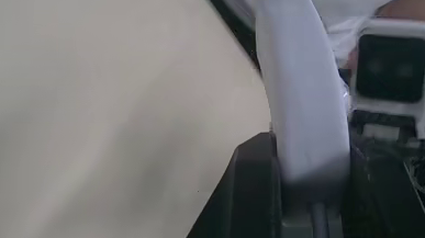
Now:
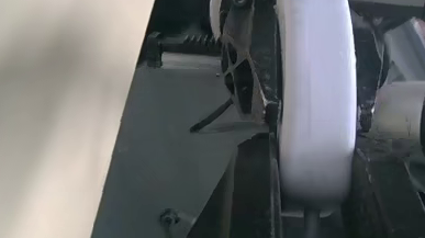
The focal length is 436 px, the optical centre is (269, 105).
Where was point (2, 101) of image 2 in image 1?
[162, 184]
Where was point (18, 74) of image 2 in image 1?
[172, 163]
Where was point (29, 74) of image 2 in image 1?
[178, 164]
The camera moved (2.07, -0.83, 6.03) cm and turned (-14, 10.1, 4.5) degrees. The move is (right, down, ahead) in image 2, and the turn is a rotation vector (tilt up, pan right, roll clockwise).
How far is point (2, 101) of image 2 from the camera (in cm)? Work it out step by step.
Same point in image 1: (162, 184)
Lens distortion: small
With the camera's turn undone = (162, 184) rotated by (14, -10.1, -4.5) degrees = (81, 90)
Shift in x = 81 - 2 = 79 px
Pixels from centre = 81 - 269 = -188 px
Depth = (focal length * move right - pixels from centre * move ahead) / shift = (436 * 2.07 - (-188) * 6.03) / 79 = (902.52 - (-1133.64)) / 79 = 2036.16 / 79 = 25.8 cm
